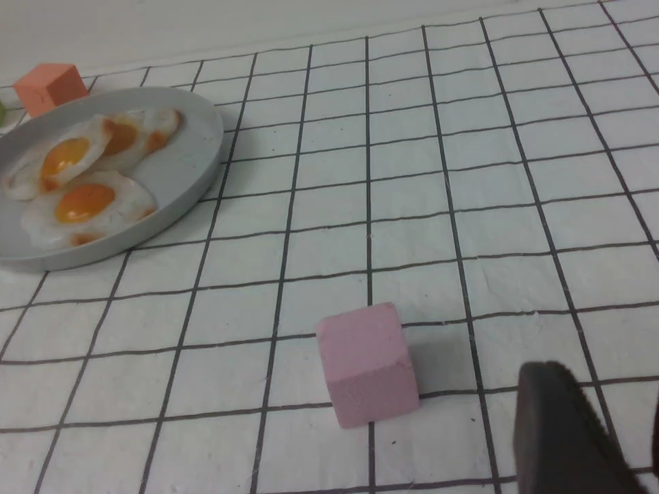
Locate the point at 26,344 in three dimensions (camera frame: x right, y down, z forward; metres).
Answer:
(-0.159, 0.051, 0.338)

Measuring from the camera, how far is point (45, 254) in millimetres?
361

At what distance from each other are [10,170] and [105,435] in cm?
25.9

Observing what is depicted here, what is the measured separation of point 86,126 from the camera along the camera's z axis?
46.0cm

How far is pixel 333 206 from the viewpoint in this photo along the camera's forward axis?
1.230 ft

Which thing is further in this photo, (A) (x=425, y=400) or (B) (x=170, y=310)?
(B) (x=170, y=310)

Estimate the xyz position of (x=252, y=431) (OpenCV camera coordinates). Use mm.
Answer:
(-33, 81, 272)

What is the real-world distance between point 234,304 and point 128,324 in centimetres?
5.7

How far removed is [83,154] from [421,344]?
10.71 inches

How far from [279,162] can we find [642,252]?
22.9 centimetres

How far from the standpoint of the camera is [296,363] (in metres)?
0.29

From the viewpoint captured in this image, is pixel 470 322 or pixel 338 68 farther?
pixel 338 68

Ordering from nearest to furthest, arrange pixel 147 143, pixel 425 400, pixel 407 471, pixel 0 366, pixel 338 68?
pixel 407 471 < pixel 425 400 < pixel 0 366 < pixel 147 143 < pixel 338 68

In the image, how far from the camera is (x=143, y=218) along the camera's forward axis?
363 millimetres

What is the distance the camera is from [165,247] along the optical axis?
37.5 centimetres

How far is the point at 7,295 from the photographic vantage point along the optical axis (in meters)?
0.37

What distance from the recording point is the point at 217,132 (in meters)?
0.44

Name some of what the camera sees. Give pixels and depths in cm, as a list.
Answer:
- pink cube [368, 363]: 24.3 cm
- fried eggs [82, 202]: 40.9 cm
- grey plate [199, 179]: 38.4 cm
